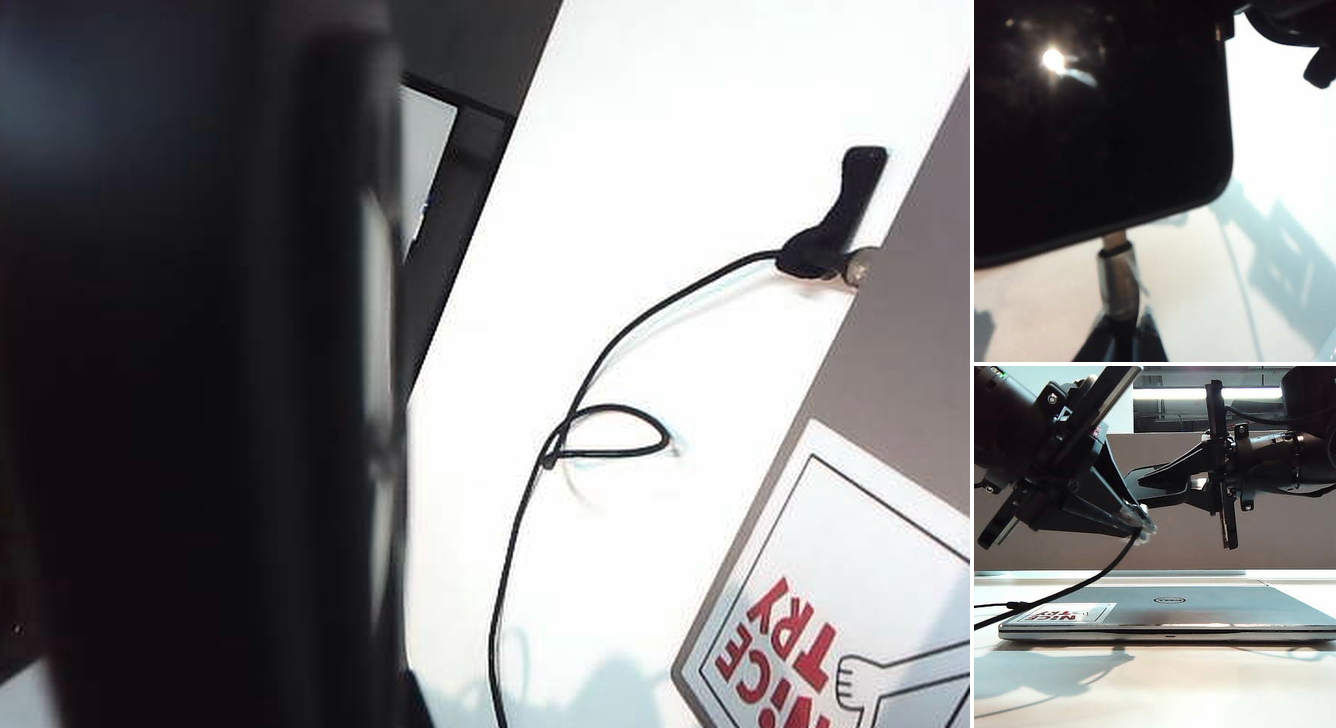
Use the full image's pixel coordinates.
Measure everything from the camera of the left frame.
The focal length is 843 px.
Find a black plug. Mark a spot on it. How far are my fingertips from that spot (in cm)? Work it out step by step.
Where the fingertips would meet: pixel (358, 709), depth ≈ 9.6 cm
Black plug: pixel (827, 226), depth ≈ 28.9 cm
Ahead = object depth - fingertip depth = 28.9 - 9.6 = 19.3 cm
Right of the fingertips ≈ 14.1 cm
Down from the fingertips ≈ -9.0 cm
Straight-line distance = sqrt(ahead^2 + right^2 + down^2) = sqrt(19.3^2 + 14.1^2 + (-9.0)^2) = 25.5 cm
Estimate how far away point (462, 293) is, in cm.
74.2
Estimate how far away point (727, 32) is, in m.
0.417
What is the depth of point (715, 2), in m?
0.441
